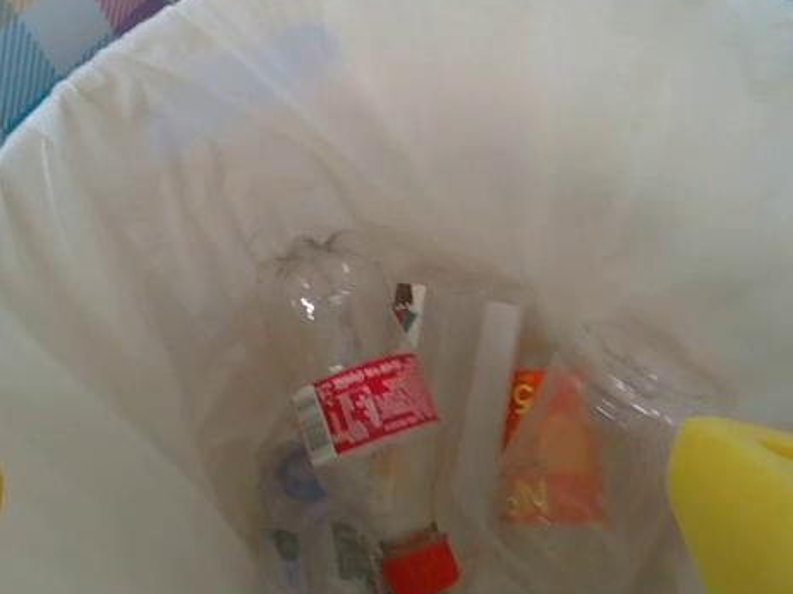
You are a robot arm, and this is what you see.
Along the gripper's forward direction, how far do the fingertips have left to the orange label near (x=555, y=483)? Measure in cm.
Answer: 17.3
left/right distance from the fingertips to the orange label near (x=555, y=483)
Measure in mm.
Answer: right 116
